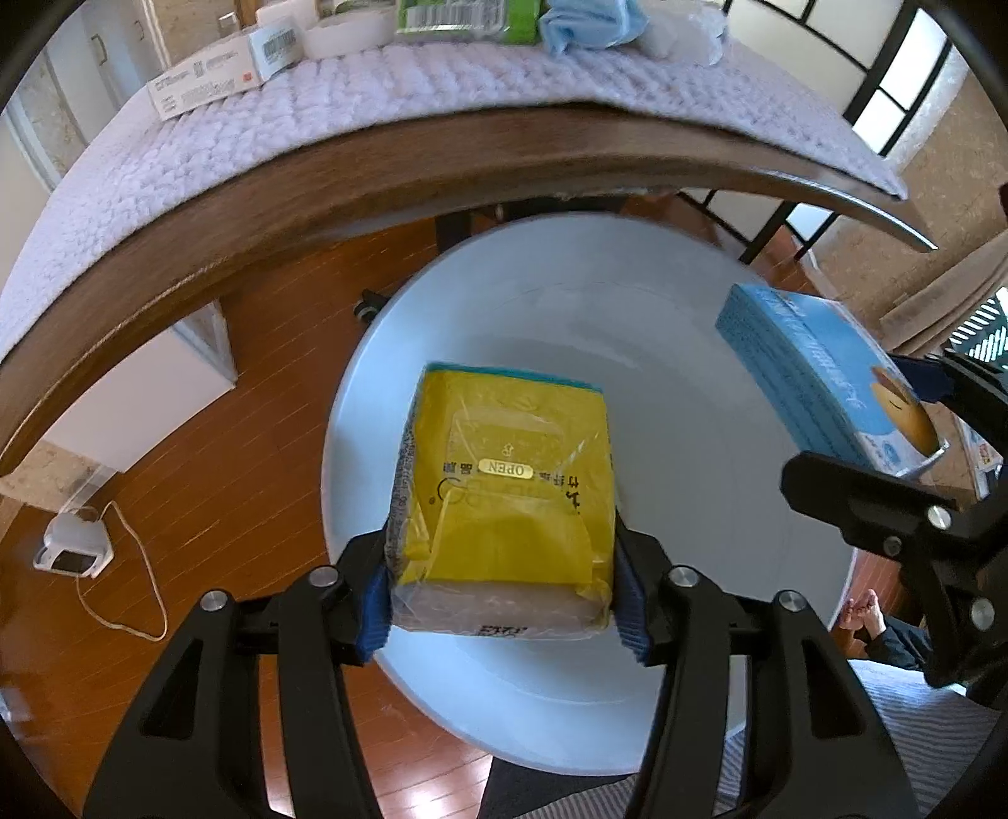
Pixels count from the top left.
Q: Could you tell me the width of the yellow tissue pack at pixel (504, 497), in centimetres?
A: 5.6 cm.
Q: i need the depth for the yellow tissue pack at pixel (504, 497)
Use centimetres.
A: 9.1 cm.
